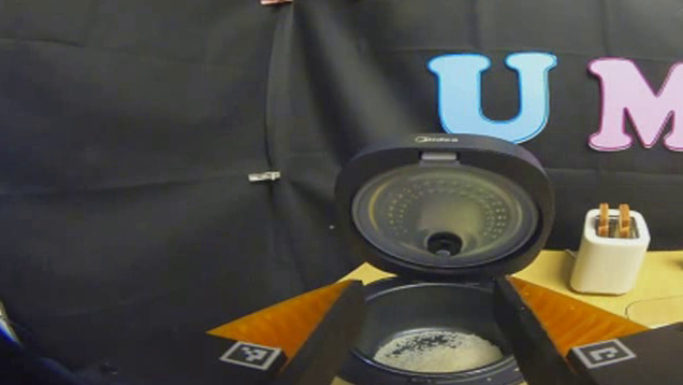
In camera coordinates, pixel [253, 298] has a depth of 117.4 centimeters.
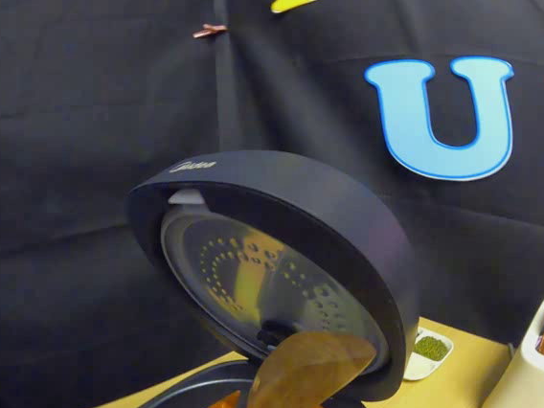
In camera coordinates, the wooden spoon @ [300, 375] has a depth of 8.3 centimeters.
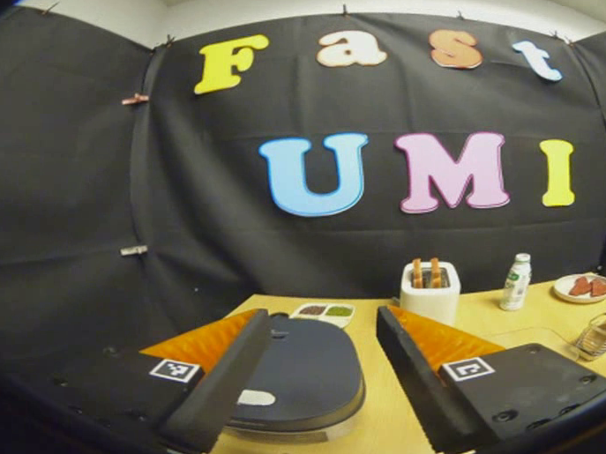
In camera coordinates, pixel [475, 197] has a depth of 75.1 centimeters.
